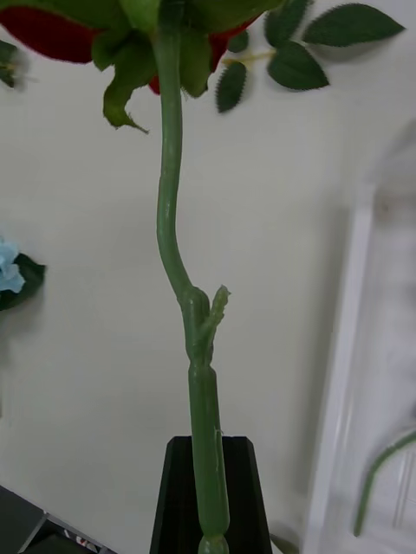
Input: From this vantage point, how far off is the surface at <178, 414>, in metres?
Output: approx. 0.386 m
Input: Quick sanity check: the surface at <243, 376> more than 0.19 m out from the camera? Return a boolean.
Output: true
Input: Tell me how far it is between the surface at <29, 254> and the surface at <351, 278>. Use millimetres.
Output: approx. 411 mm
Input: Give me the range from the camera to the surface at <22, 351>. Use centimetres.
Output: approx. 49.4 cm
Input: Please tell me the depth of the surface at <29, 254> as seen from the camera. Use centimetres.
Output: approx. 46.8 cm
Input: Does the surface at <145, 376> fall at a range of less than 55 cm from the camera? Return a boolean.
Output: true
